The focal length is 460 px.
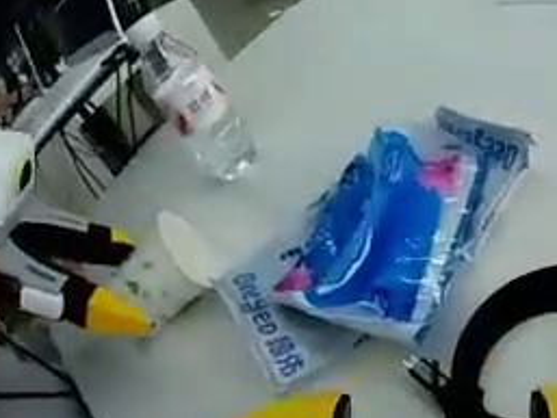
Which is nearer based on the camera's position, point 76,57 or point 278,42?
point 278,42

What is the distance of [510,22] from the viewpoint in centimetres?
38.8

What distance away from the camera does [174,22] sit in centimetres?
202.3

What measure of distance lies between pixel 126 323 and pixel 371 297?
0.175 meters

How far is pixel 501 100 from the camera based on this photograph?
0.316 m

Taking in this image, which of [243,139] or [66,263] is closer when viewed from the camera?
[66,263]

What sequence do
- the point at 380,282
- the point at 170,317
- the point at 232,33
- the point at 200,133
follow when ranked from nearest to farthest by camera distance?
the point at 380,282 → the point at 170,317 → the point at 200,133 → the point at 232,33

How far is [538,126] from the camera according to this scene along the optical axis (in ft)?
0.903

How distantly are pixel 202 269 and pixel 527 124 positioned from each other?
0.259 metres

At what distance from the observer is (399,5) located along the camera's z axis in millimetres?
555

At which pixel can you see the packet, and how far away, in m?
[410,226], 0.251 m

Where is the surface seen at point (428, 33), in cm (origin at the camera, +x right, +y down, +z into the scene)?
(15.5, -19.3, 45.5)

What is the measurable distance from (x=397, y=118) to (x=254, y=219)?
14.8 centimetres

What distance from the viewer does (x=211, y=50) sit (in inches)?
85.01

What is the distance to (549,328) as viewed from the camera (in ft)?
0.611

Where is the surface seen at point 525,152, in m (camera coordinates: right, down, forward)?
(0.140, -0.033, 0.233)

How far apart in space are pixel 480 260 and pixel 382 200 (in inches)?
2.58

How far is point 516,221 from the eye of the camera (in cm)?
23.8
